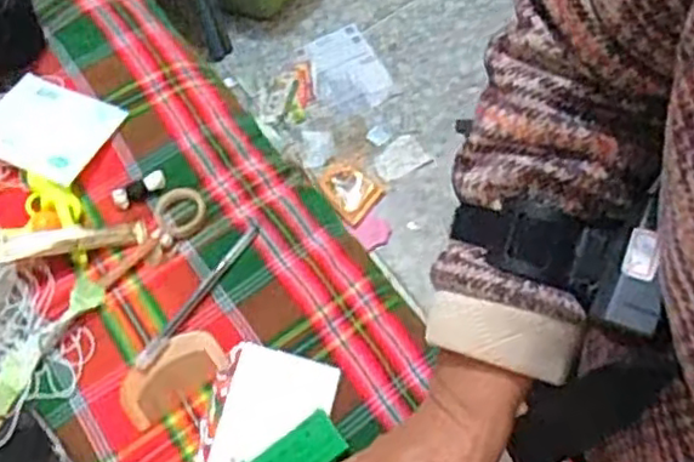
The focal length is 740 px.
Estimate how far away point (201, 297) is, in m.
0.611
